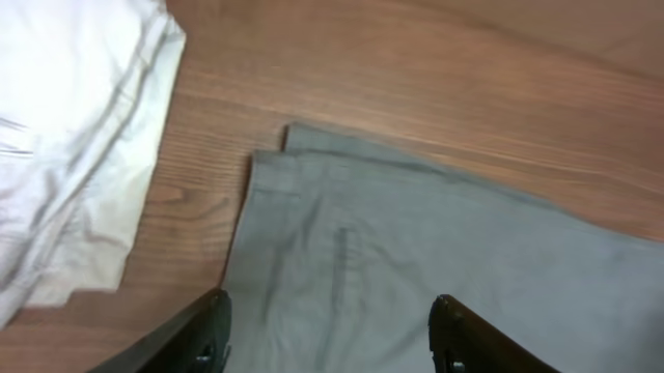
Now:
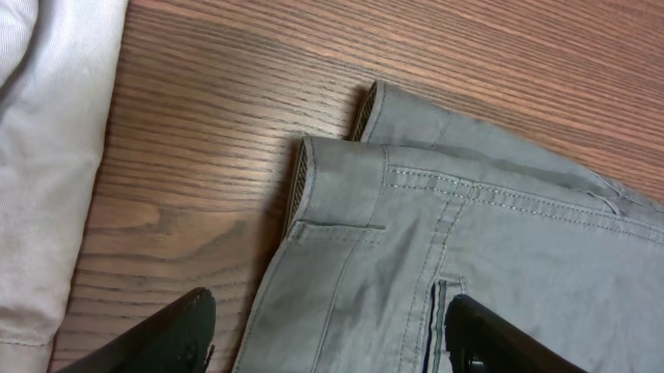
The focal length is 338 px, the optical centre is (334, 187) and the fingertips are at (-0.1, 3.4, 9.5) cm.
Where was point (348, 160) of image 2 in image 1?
[275, 159]
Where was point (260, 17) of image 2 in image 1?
[236, 94]
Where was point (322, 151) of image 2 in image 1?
[261, 155]
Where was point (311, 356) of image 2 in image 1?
[269, 274]
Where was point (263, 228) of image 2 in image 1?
[238, 201]
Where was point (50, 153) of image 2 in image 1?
[132, 161]
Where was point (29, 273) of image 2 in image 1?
[118, 220]
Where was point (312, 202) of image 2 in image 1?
[257, 180]
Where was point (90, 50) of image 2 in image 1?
[155, 113]
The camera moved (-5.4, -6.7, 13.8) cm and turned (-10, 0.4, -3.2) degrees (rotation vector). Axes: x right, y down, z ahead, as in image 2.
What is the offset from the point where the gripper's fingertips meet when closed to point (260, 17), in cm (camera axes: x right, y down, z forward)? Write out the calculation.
In image 1: (236, 94)
Lens distortion: small
With the camera's turn undone = (236, 94) rotated by (10, -0.4, 3.2) degrees = (234, 20)
Shift in x = 234 - 260 = -26 px
Pixels from centre = 234 - 334 = -100 px
Depth = (focal length · move right - pixels from centre · move ahead) / shift = (338 · (-5.4) - (-100) · 13.8) / (-26) = (-1825.2 - (-1380)) / (-26) = -445.2 / (-26) = 17.1 cm
Right of the camera = (x - centre x) · depth / focal length = (260 - 334) · 17.1 / 338 = -3.7 cm
Down from the camera = (y - centre y) · depth / focal length = (17 - 187) · 17.1 / 338 = -8.6 cm
Offset = (right, down, depth) - fingertips = (-3.7, -8.6, 17.1) - (-0.1, 3.4, 9.5) = (-3.6, -12.0, 7.6) cm
If I closed now, would that point be between the fingertips? no
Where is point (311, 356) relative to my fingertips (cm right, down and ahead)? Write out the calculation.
In image 1: (269, 274)
Lens distortion: small
With the camera's turn undone = (269, 274) rotated by (10, -0.4, 3.2) degrees = (265, 210)
Shift in y = 210 - 356 = -146 px
Pixels from centre = 210 - 187 = 23 px
Depth = (focal length · move down - pixels from centre · move ahead) / shift = (338 · (-6.7) - 23 · 13.8) / (-146) = (-2264.6 - 317.4) / (-146) = -2582 / (-146) = 17.7 cm
Right of the camera = (x - centre x) · depth / focal length = (311 - 334) · 17.7 / 338 = -1.2 cm
Down from the camera = (y - centre y) · depth / focal length = (356 - 187) · 17.7 / 338 = 8.8 cm
Offset = (right, down, depth) - fingertips = (-1.2, 8.8, 17.7) - (-0.1, 3.4, 9.5) = (-1.1, 5.4, 8.2) cm
If I closed now, would that point be between the fingertips? no
